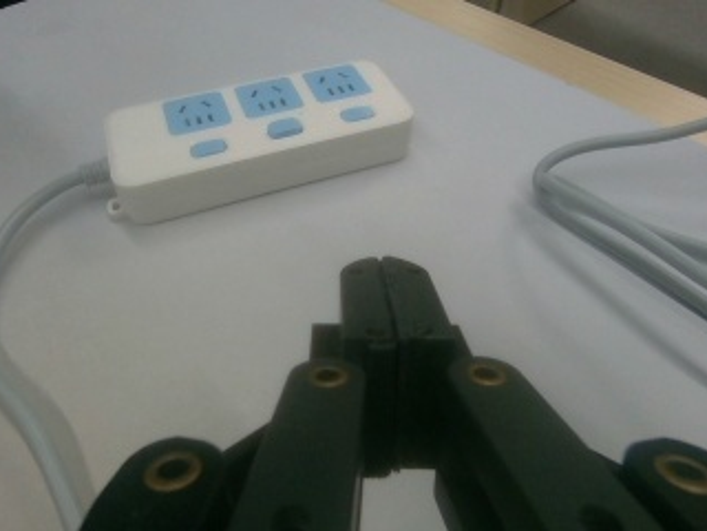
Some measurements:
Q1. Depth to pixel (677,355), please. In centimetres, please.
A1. 21.8 cm.

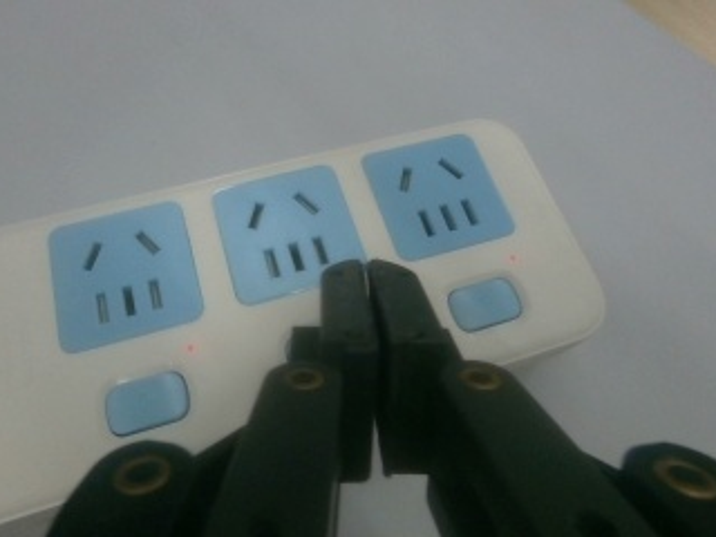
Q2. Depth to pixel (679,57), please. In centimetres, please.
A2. 20.9 cm.

